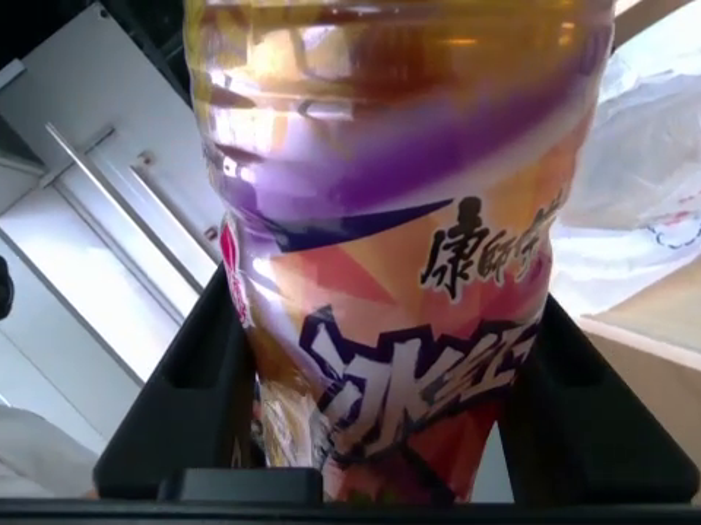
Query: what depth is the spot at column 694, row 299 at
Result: 35.4cm
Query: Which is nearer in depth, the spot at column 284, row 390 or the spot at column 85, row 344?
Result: The spot at column 284, row 390
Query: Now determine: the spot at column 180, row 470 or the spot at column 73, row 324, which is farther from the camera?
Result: The spot at column 73, row 324
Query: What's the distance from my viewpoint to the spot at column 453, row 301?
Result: 7.3cm
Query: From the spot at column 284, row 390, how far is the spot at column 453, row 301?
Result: 3.6cm
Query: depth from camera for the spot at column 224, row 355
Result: 8.8cm
